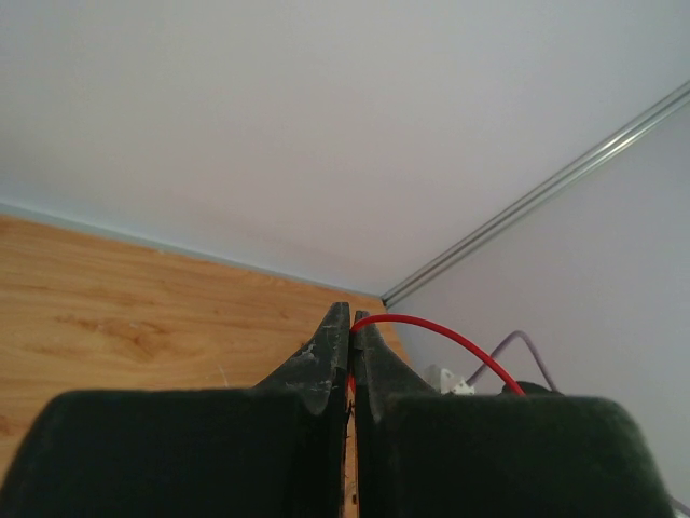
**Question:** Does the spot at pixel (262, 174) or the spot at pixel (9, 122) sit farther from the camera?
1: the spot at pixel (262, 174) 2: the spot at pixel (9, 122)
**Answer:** 1: the spot at pixel (262, 174)

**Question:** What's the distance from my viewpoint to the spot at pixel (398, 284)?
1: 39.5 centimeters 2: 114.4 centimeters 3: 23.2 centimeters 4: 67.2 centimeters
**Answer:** 2: 114.4 centimeters

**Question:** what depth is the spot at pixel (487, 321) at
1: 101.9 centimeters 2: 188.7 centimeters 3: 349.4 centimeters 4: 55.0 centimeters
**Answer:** 1: 101.9 centimeters

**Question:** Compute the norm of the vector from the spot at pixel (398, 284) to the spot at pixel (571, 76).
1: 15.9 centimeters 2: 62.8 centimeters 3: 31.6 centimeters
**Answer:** 2: 62.8 centimeters

